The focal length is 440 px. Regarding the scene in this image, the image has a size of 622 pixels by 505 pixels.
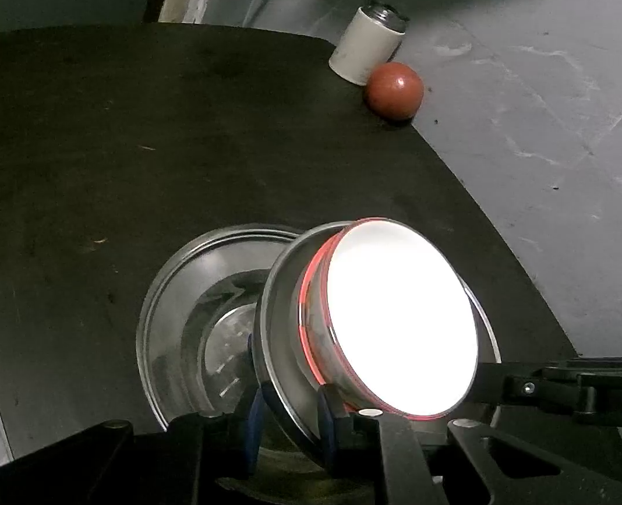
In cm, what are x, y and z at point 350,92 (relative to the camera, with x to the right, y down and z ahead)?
(5.0, -19.8, 51.4)

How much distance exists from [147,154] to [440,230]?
0.273 metres

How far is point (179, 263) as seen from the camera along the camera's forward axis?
0.216 meters

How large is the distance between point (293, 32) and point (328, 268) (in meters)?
0.637

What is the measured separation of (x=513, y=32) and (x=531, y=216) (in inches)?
8.15

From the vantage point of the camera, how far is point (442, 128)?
0.501 m

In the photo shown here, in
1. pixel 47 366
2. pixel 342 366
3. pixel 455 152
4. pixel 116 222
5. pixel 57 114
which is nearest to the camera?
pixel 342 366

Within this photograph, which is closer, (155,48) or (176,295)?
(176,295)

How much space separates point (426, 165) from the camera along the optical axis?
482 mm

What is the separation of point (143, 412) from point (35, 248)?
0.117 m

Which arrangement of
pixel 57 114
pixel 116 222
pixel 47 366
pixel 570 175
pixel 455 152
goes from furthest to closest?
pixel 455 152, pixel 570 175, pixel 57 114, pixel 116 222, pixel 47 366

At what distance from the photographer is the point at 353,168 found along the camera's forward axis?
16.05 inches

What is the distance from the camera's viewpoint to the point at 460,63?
18.14 inches

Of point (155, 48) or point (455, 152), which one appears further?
point (455, 152)

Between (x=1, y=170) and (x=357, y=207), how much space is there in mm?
282

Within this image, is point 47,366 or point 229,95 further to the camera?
point 229,95

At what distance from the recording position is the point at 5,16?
2.415 feet

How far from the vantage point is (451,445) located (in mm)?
91

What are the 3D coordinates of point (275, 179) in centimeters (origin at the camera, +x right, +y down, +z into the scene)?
(-2.8, -5.9, 34.6)

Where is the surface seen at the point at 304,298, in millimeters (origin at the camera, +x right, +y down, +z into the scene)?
(-2, 16, 153)

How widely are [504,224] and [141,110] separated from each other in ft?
1.286

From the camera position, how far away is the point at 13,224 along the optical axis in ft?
0.717

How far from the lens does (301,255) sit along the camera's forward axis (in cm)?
16.8
